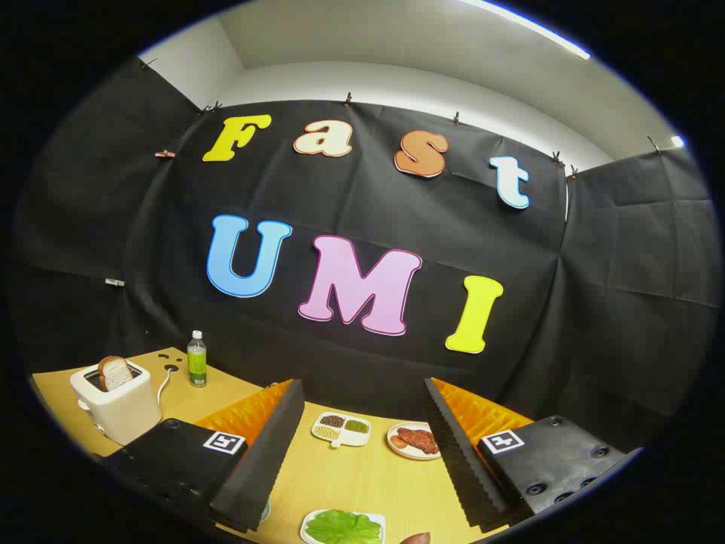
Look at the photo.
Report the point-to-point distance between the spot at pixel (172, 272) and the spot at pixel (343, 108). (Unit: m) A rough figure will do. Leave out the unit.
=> 1.06
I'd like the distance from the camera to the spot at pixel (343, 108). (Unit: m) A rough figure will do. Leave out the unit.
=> 0.84
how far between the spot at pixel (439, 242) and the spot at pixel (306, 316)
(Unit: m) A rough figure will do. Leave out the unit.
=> 0.51
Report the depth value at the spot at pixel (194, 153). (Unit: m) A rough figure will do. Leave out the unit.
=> 0.85
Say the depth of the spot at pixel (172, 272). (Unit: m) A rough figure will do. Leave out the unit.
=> 0.80
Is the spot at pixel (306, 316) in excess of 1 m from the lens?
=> no
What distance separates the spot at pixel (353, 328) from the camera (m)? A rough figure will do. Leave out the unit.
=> 0.76
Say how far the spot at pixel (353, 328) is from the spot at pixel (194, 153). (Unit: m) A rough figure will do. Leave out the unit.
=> 1.17
